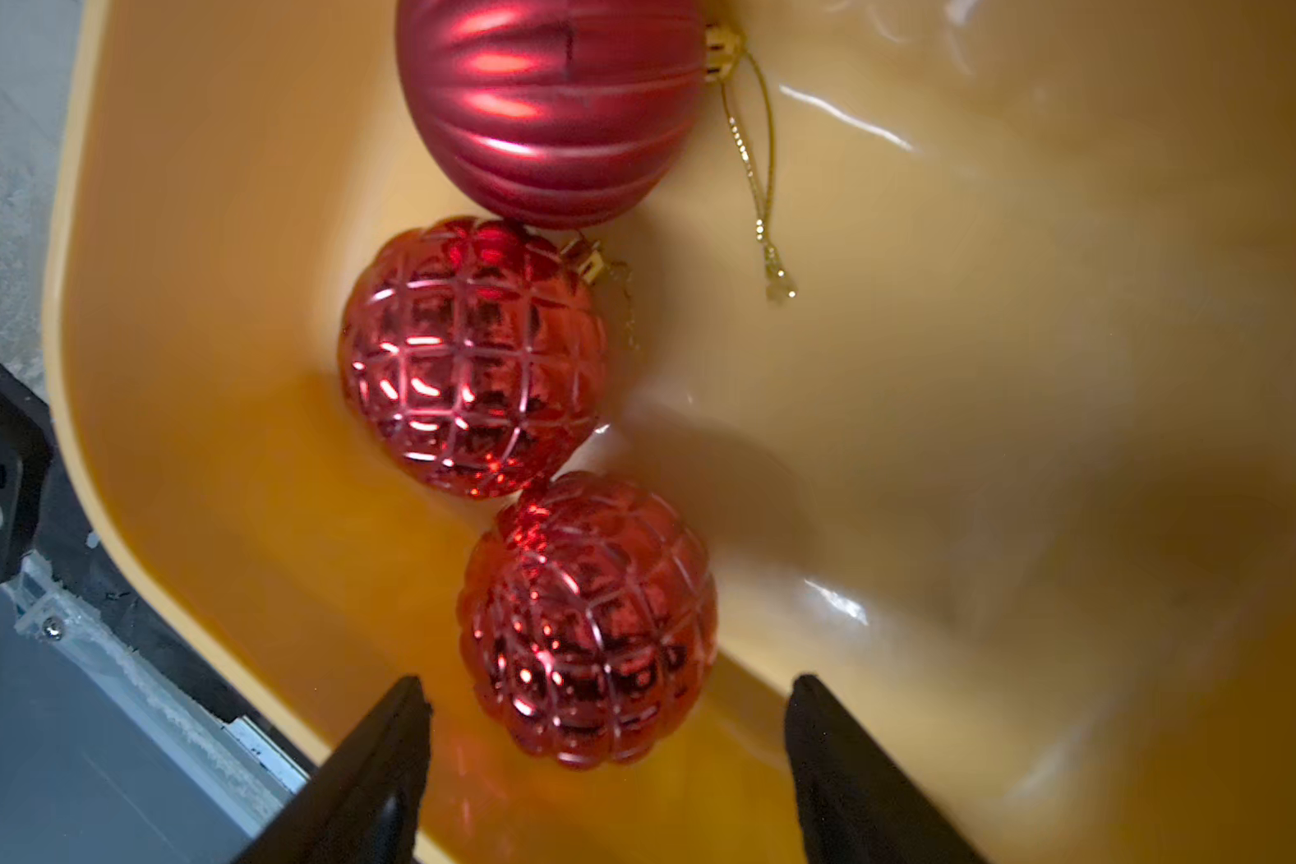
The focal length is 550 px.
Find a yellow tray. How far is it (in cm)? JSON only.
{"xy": [1027, 469], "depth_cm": 11.6}
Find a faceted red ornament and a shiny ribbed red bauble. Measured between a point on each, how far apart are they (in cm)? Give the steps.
Faceted red ornament: at (588, 599), depth ≈ 9.9 cm
Shiny ribbed red bauble: at (551, 31), depth ≈ 8.4 cm
Gap in the image plane ≈ 8.6 cm
Depth gap = 9.9 - 8.4 = 1.5 cm
Total distance = √(gap in the image plane² + depth gap²) = √(8.6² + 1.5²) = 8.7 cm
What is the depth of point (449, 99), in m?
0.09
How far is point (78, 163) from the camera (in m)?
0.11
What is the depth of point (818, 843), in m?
0.08
